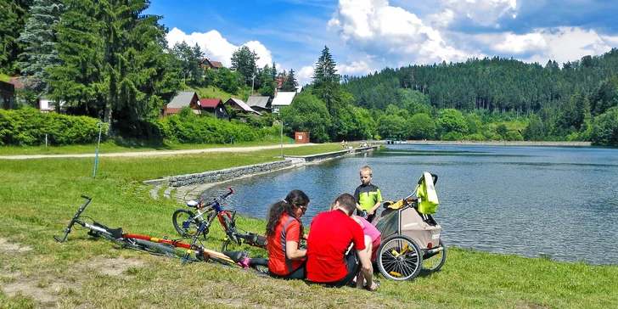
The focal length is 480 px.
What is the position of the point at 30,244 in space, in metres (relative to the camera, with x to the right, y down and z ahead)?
(-4.40, 1.41, 7.56)

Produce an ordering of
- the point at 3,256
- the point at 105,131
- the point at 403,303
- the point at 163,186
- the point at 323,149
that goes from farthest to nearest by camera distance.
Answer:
the point at 323,149 → the point at 105,131 → the point at 163,186 → the point at 3,256 → the point at 403,303

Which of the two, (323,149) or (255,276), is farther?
(323,149)

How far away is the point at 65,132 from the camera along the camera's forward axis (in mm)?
35500

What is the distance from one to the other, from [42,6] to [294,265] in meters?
50.7

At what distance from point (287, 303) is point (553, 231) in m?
13.6

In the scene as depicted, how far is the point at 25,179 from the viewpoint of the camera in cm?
1672

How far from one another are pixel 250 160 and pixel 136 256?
3222 cm

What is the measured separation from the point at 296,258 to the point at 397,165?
142 feet

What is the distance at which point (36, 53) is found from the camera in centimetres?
4528

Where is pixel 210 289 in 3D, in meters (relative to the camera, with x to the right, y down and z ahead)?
(-1.18, 1.60, 5.70)

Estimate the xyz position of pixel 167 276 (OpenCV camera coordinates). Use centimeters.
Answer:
(-183, 158, 620)

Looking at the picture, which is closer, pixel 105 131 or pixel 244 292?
pixel 244 292

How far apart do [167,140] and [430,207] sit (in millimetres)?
47348

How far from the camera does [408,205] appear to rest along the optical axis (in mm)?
7508

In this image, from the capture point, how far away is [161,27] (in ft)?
185

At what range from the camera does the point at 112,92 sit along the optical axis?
3900 centimetres

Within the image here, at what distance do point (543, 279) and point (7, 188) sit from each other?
1422 centimetres

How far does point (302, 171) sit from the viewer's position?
1529 inches

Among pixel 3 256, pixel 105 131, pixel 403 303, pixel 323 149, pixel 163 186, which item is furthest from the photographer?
pixel 323 149

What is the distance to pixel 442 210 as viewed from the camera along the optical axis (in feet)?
65.6

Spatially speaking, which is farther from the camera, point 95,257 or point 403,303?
point 95,257

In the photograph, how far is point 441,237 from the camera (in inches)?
572
